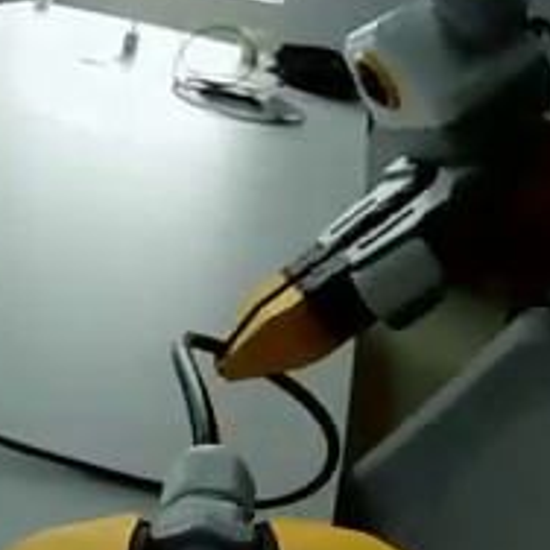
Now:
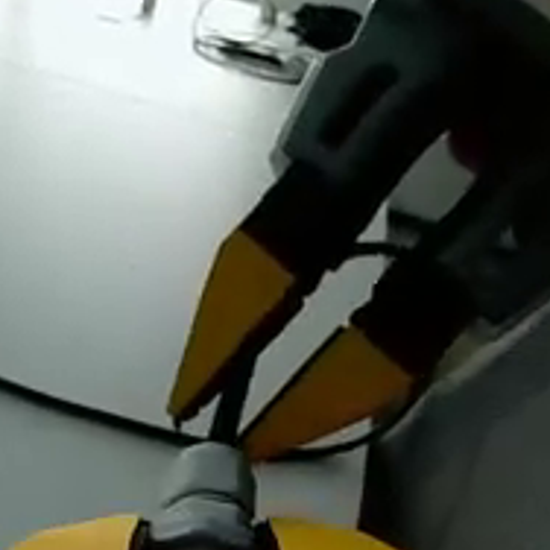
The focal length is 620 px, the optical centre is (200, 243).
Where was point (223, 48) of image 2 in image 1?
[203, 90]
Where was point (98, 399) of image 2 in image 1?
[70, 439]
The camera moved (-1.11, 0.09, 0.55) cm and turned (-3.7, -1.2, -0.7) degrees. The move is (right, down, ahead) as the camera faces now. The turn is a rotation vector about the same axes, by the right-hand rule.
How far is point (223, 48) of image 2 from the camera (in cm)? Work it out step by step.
In image 1: (203, 90)
Lens distortion: too large to triangulate
Depth ≈ 120.5 cm
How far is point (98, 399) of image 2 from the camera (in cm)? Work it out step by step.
In image 1: (70, 439)
Lens distortion: too large to triangulate
Depth ≈ 35.9 cm
